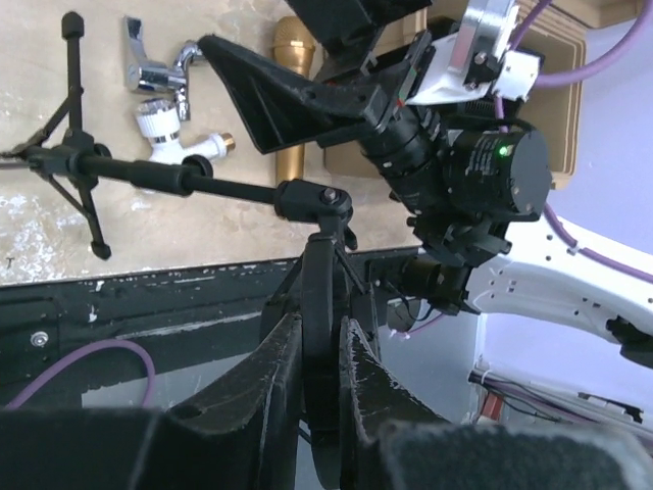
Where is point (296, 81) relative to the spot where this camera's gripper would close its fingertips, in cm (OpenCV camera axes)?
(-1.6, -12.1, 10.9)

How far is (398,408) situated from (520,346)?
0.966 metres

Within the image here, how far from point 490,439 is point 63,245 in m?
0.457

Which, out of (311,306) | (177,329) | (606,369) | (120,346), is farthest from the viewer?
(606,369)

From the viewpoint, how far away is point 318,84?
0.258m

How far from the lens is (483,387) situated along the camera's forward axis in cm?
93.2

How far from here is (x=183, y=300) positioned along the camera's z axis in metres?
0.490

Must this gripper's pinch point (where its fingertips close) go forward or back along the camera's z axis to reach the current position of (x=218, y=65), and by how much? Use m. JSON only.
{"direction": "forward", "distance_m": 0.129}

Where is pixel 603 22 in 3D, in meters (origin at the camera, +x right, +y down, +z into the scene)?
(0.434, -0.348, 0.662)

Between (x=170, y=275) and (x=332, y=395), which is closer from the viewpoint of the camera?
(x=332, y=395)

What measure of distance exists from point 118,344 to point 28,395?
0.269ft

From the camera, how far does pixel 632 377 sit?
0.733m

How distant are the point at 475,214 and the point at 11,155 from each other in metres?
0.375

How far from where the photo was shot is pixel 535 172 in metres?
0.294

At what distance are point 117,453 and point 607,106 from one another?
2.989ft

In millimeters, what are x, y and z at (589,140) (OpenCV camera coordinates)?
(476, -189, 768)

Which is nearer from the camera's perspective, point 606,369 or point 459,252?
point 459,252

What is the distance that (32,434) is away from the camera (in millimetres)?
33

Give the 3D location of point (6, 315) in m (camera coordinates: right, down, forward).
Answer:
(-0.273, 0.061, 0.383)

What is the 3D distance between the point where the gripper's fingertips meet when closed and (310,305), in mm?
21

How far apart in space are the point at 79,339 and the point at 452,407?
0.743m

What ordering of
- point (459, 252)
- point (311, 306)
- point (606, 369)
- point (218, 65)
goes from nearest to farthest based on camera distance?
point (311, 306)
point (218, 65)
point (459, 252)
point (606, 369)

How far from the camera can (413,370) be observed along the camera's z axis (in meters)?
0.793

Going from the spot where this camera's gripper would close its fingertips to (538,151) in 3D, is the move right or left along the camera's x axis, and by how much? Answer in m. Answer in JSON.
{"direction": "right", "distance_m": 0.147}

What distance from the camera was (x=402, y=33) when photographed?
44.4 centimetres

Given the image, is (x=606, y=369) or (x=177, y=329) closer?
(x=177, y=329)

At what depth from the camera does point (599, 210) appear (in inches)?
29.95
